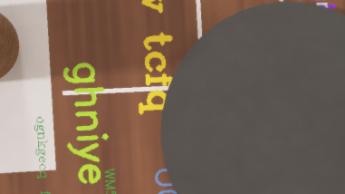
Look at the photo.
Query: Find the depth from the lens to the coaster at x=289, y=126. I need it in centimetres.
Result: 20.5 cm
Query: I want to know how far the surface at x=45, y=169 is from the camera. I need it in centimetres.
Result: 20.6 cm
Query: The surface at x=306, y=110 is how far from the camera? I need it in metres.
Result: 0.205 m
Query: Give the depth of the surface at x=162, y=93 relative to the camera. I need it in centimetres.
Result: 20.8 cm
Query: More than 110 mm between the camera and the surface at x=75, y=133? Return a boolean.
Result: True
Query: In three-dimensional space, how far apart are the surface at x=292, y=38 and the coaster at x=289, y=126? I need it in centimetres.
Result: 3.5 cm
